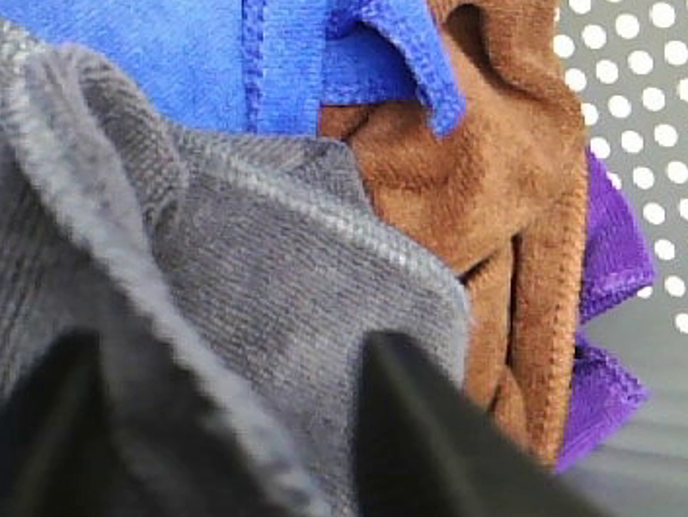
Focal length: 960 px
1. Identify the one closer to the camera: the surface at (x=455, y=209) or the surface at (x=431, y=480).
surface at (x=431, y=480)
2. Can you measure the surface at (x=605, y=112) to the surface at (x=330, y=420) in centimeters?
14
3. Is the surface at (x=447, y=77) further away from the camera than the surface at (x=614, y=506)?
No
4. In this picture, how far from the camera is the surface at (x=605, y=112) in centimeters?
27
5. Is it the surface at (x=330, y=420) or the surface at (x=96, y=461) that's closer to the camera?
surface at (x=96, y=461)
